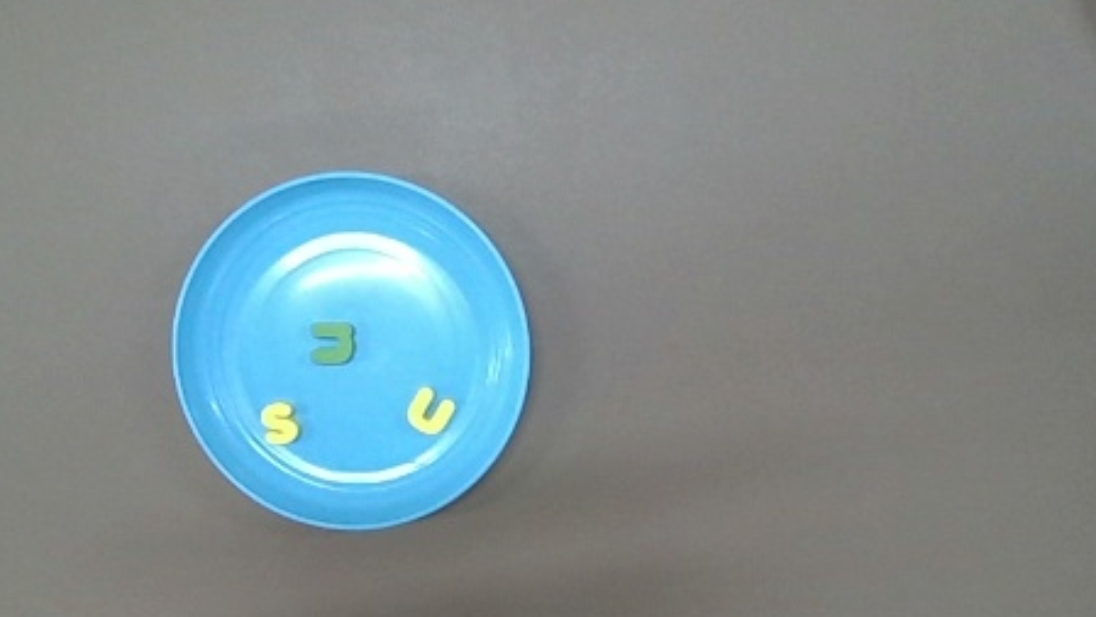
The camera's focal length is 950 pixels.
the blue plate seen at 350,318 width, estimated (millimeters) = 197
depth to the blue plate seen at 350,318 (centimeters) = 53.8
